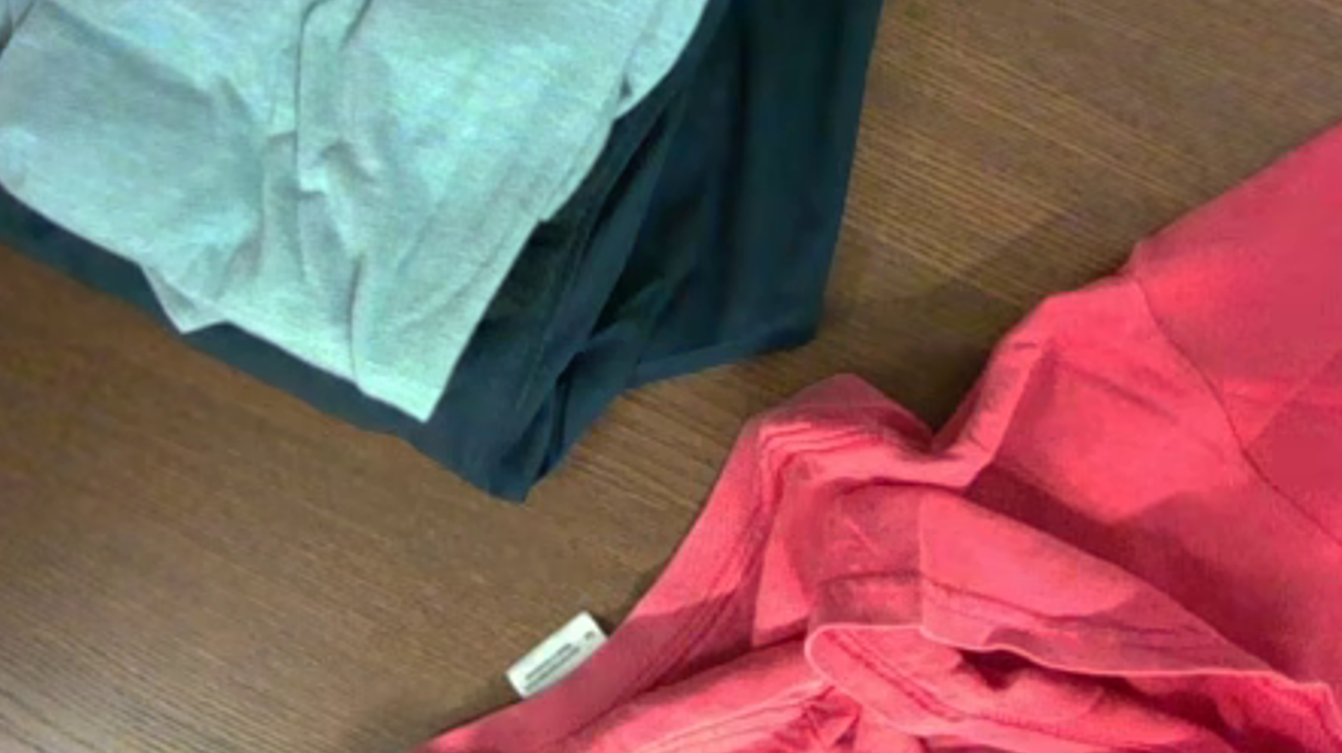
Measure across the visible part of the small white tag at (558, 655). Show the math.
Physical span ≈ 3.2 cm
Edges: (517, 687), (597, 626)
Span in pixels = √((597 − 517)² + (687 − 626)²) = 101 px
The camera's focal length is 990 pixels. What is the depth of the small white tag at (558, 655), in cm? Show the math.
Distance = focal length × physical span / span in pixels = 990 × 3.2 / 101 = 31.4 cm
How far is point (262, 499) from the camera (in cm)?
31.6
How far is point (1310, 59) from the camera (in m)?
0.30
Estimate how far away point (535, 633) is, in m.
0.32
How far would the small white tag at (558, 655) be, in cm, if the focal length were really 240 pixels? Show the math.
Distance = focal length × physical span / span in pixels = 240 × 3.2 / 101 = 7.6 cm
